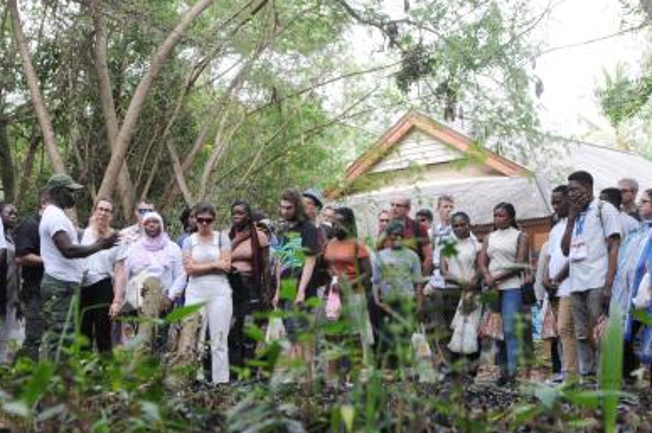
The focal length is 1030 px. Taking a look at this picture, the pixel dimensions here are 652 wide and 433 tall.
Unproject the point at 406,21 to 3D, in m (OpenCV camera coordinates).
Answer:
(1.21, -2.91, 15.64)

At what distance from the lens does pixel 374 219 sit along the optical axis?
78.6ft

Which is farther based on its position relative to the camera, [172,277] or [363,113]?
[363,113]

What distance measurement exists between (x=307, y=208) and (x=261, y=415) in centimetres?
828

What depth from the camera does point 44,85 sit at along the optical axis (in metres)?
19.1

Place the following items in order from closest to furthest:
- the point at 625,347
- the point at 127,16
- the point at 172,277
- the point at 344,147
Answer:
1. the point at 625,347
2. the point at 172,277
3. the point at 127,16
4. the point at 344,147

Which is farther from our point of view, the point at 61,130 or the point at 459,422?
the point at 61,130

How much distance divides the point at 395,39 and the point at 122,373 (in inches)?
533

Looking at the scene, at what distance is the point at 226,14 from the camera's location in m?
21.6

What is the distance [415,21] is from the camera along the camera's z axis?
15462mm

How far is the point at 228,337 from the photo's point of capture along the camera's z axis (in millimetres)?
10218

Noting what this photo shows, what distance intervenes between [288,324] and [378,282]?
0.96 m

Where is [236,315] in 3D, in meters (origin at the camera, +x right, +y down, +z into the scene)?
(-0.88, 0.98, 10.18)

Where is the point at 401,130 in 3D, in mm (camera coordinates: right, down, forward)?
(2012, -2275, 27663)

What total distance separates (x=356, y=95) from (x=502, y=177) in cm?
437

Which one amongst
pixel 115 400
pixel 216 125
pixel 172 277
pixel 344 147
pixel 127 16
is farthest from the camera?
pixel 344 147

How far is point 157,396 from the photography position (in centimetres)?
262

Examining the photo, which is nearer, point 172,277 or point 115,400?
point 115,400

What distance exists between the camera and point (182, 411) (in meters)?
3.21

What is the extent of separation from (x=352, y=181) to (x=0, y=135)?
10.00 meters

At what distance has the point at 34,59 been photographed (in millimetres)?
18957

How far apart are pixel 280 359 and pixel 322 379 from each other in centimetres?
22

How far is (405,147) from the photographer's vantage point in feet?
94.4
